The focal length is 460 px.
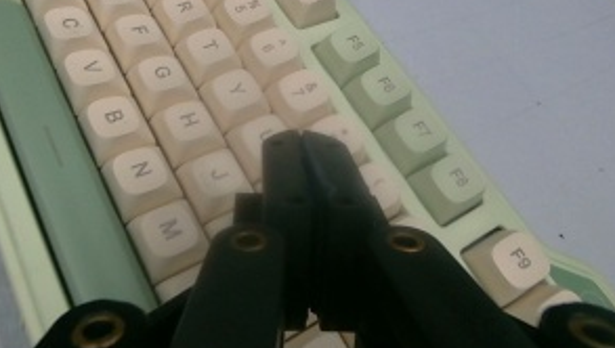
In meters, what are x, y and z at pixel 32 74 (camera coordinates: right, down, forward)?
(-0.080, -0.029, 0.125)

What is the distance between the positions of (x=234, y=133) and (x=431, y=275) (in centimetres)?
8.4

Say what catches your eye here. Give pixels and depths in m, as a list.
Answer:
- keyboard (135, 63): 0.137 m

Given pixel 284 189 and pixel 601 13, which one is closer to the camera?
pixel 284 189

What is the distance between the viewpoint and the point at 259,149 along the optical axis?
0.135 metres

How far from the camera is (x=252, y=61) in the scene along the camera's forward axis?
0.148 meters

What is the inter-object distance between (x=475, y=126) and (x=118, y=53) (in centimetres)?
15.7

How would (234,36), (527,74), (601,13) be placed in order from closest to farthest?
(234,36) < (527,74) < (601,13)

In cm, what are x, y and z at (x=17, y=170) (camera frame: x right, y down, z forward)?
(-8.0, -0.1, 11.8)

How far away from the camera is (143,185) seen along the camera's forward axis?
0.119 meters

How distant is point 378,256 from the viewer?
0.071 metres

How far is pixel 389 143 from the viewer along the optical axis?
14.9cm

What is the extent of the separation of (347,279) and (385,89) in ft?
0.287

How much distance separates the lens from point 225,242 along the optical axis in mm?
71

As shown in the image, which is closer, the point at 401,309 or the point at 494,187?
the point at 401,309

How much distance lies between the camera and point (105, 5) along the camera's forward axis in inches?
5.61

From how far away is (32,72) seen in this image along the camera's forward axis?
12.5 centimetres

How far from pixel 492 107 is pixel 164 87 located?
159 millimetres
